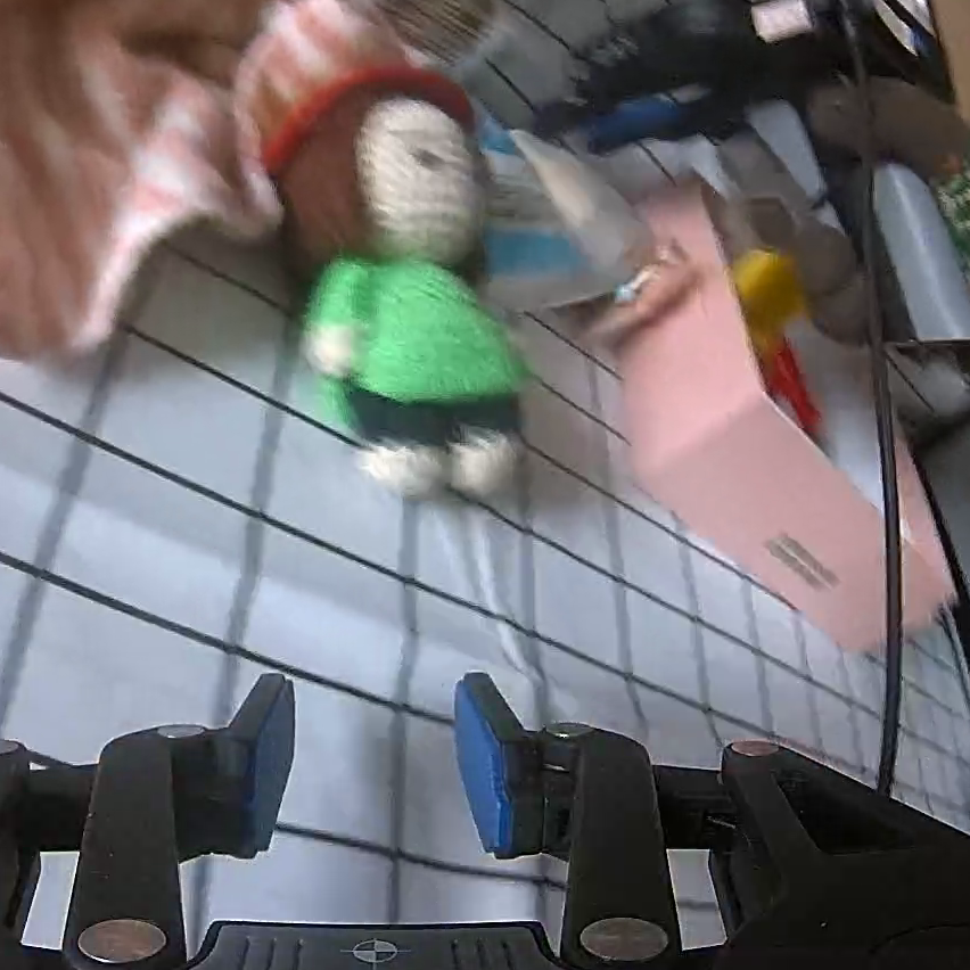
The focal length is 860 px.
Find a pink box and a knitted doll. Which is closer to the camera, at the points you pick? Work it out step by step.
Pink box: pixel (789, 509), depth ≈ 33.3 cm
Knitted doll: pixel (371, 159), depth ≈ 23.0 cm
Comparison: 23.0 < 33.3
Closer: knitted doll
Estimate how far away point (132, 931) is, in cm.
6.1
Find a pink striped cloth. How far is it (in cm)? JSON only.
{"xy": [87, 41], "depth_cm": 22.1}
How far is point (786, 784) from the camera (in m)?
0.08
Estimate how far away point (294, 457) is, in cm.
22.9
